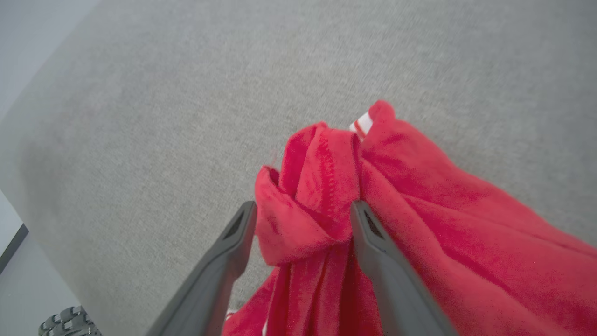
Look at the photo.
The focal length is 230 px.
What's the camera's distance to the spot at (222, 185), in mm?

about 177 millimetres

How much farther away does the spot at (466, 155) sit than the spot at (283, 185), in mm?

about 21 millimetres

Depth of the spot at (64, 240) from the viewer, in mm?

about 219 millimetres

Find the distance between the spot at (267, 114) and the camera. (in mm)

about 189 millimetres

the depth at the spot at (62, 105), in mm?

about 291 millimetres

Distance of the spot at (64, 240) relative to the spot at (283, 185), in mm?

about 253 millimetres

